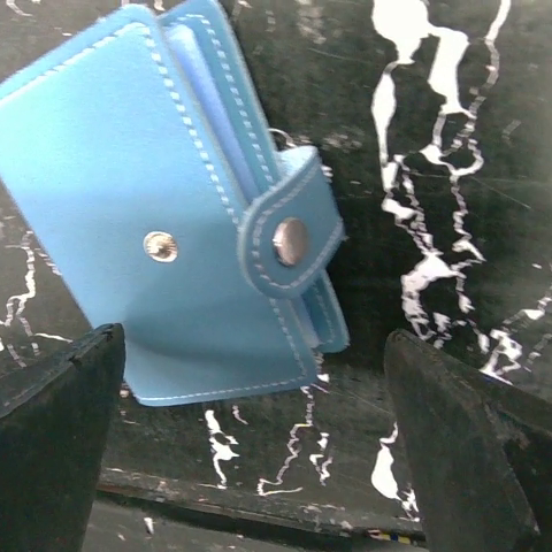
What distance lies between the card holder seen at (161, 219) and the tips of the gripper? Measure in millimeters.
46 mm.
